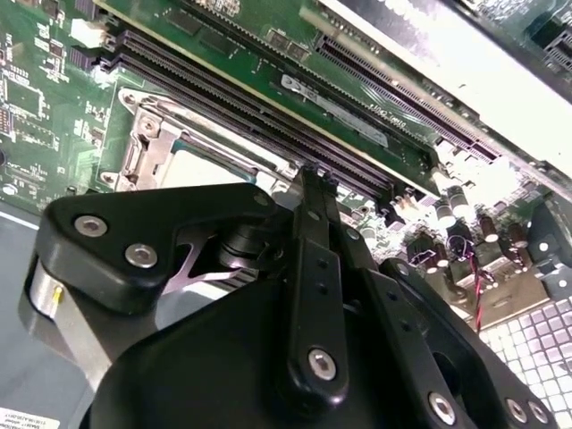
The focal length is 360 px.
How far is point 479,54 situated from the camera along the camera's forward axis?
64mm

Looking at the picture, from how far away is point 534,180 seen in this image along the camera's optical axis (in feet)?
0.533

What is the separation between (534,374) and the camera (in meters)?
0.159

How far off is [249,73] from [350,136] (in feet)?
0.135

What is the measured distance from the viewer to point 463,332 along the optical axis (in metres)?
0.096

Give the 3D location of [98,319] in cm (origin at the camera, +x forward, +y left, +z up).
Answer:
(6.8, 3.6, -2.1)

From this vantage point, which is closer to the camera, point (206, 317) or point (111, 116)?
point (206, 317)

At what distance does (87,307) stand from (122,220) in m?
0.019

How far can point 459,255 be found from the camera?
6.95 inches

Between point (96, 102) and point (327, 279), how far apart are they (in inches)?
5.48

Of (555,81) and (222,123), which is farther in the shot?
(222,123)

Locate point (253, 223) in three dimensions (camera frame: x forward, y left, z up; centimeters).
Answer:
(10.8, 0.9, -0.3)

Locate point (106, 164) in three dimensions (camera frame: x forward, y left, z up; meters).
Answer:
(0.187, 0.094, 0.026)

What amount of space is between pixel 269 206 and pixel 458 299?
0.452 ft

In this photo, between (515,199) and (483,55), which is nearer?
(483,55)

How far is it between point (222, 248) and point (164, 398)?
0.190 ft

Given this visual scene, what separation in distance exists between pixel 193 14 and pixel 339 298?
106 millimetres

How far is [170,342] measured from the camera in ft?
0.201

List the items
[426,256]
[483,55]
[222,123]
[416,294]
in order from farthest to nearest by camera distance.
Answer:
[426,256], [222,123], [416,294], [483,55]

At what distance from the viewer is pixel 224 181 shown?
0.175m

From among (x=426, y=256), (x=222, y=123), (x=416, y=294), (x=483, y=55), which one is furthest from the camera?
(x=426, y=256)

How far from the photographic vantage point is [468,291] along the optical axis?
7.87 inches

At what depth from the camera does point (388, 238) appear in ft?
0.658
